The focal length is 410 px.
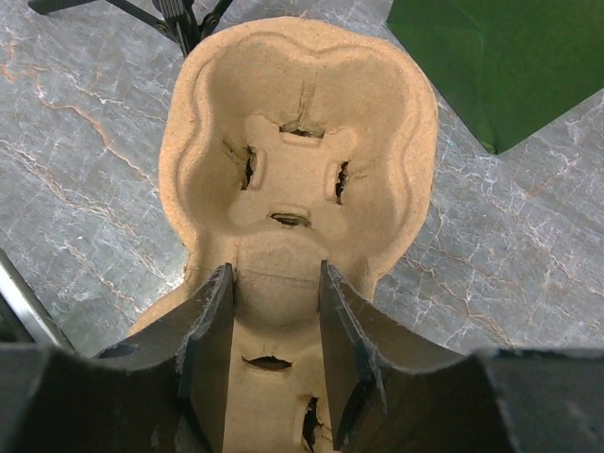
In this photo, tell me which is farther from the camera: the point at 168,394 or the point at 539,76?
the point at 539,76

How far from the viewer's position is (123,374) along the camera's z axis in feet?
0.14

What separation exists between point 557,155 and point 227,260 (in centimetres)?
21.8

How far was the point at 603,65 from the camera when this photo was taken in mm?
161

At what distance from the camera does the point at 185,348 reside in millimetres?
76

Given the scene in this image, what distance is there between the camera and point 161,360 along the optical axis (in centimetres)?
6.3

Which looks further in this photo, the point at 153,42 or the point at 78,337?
the point at 153,42

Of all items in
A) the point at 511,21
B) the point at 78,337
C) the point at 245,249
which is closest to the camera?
the point at 245,249

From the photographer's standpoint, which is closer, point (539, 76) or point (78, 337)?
point (539, 76)

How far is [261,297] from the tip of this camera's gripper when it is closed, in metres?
0.01

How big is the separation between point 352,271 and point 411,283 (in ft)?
0.32

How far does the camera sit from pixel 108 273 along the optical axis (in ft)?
0.77

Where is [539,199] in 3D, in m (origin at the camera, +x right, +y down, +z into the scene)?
(0.142, -0.016, 0.251)

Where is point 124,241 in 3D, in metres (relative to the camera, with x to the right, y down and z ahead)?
(-0.106, 0.009, 0.237)

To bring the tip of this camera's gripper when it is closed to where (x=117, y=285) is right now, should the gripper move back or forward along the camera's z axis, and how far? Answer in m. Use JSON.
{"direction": "forward", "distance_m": 0.084}

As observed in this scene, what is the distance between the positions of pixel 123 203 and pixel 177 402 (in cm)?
20.0

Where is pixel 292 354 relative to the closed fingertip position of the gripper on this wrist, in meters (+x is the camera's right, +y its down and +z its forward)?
(0.005, 0.034, 0.013)

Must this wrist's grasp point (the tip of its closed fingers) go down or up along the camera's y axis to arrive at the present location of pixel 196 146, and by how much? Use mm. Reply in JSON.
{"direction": "up", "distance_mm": 49}

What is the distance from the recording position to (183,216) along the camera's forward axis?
15.5 centimetres

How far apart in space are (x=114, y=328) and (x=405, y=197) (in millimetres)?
178

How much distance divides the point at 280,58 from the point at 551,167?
0.18 meters

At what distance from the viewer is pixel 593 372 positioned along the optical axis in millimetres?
34

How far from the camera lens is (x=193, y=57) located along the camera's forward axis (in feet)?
0.53

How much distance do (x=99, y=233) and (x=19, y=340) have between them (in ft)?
0.24

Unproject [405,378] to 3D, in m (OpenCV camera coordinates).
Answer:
(0.012, 0.018, 0.049)

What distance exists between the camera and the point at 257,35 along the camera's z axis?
166mm

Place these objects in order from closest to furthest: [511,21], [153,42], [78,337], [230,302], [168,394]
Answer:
[168,394] < [230,302] < [511,21] < [78,337] < [153,42]
